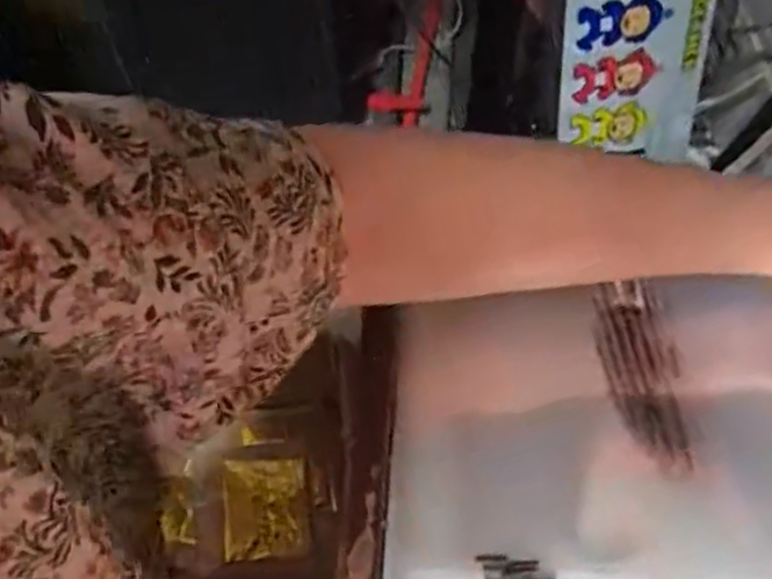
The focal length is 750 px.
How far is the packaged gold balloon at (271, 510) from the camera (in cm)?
102.4
